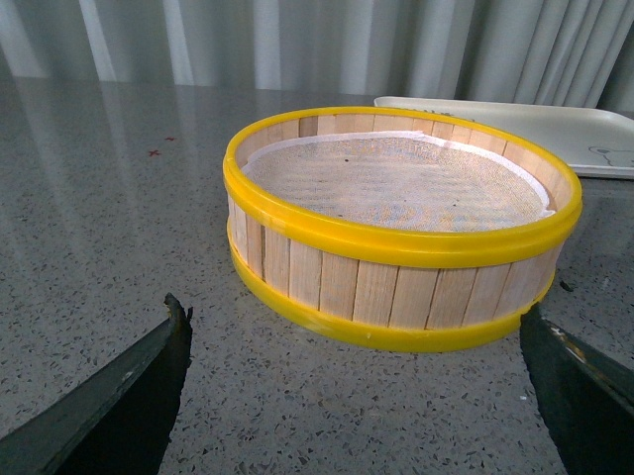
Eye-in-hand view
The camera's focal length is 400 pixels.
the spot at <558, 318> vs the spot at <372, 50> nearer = The spot at <558, 318>.
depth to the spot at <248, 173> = 27 centimetres.
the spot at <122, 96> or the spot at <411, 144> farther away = The spot at <122, 96>.
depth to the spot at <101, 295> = 22 centimetres.
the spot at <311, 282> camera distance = 19 centimetres.
